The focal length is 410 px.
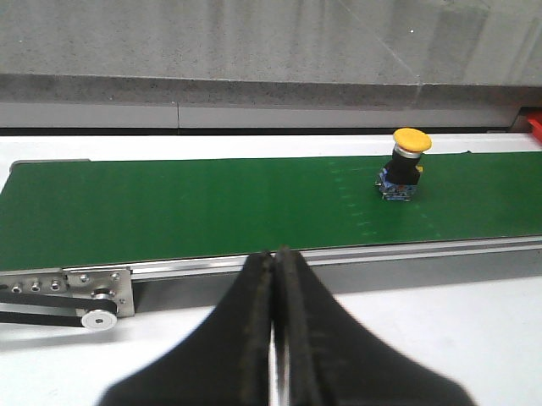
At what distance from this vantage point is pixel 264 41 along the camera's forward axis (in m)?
0.734

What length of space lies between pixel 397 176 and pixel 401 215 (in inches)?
1.62

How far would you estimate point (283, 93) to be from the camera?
62.5 centimetres

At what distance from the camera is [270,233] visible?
401 mm

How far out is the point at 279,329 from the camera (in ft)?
0.355

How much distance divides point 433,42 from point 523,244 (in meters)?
0.517

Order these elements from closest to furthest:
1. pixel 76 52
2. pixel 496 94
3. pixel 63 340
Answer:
pixel 63 340, pixel 76 52, pixel 496 94

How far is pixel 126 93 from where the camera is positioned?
0.588m

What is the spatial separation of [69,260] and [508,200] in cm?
45.5

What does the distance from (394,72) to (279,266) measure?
2.076 ft

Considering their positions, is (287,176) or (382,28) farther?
(382,28)

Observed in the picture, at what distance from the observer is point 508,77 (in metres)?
0.705

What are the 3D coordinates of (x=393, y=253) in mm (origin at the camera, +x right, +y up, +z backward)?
(119, -68, -408)

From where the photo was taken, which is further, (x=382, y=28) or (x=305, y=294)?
(x=382, y=28)

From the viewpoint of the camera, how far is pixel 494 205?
1.517 feet

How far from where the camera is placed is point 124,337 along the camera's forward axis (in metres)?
0.376

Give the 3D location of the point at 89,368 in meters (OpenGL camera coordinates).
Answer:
(-0.153, -0.154, -0.351)

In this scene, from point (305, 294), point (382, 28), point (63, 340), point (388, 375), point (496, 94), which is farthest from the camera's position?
point (382, 28)

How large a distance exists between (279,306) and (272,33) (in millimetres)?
737

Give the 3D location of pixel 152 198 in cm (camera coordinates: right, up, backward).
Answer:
(-12.1, -1.4, -42.3)

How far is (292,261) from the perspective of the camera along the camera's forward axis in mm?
111

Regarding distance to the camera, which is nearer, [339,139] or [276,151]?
[276,151]

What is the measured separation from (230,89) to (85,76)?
19.6 cm
